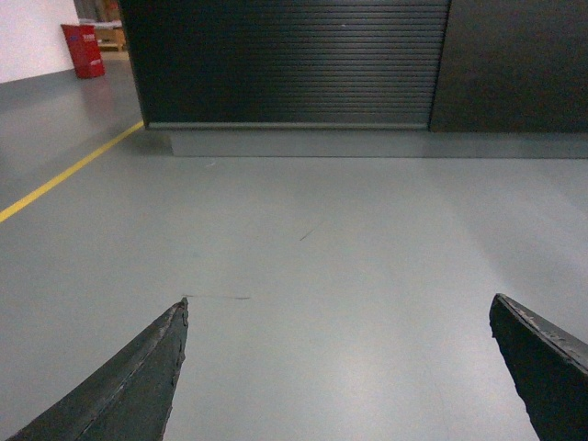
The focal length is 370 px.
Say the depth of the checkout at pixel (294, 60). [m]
~1.574 meters.
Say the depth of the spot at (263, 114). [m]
~1.692 meters.
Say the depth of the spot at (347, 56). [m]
~1.559 meters.
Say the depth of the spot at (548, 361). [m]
~0.076 meters.
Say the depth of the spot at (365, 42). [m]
~1.530 meters.
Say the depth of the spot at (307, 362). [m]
~0.792 meters.
